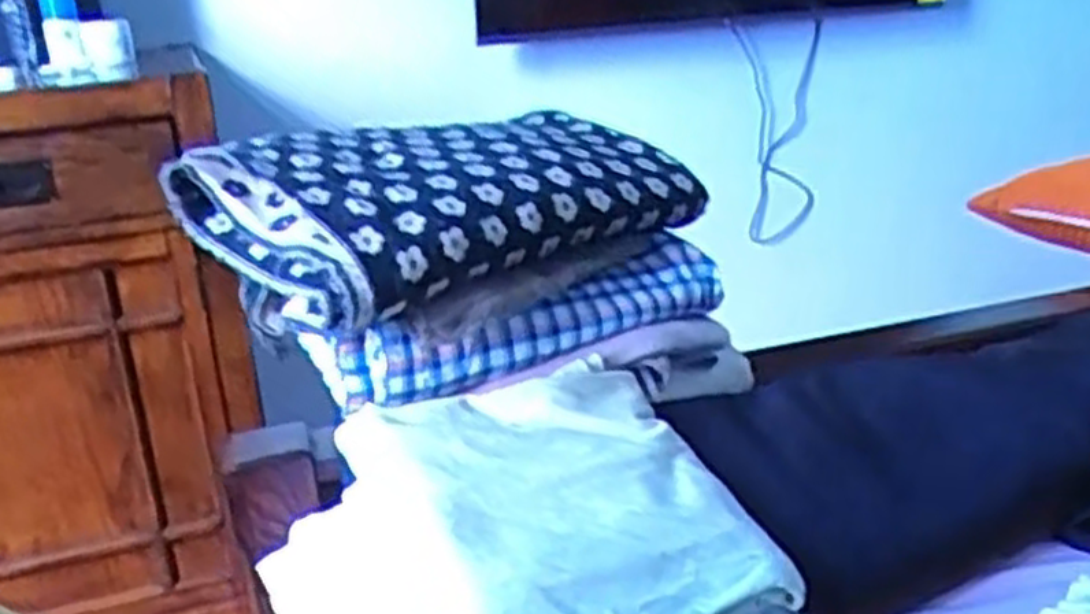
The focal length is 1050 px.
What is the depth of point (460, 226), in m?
0.69
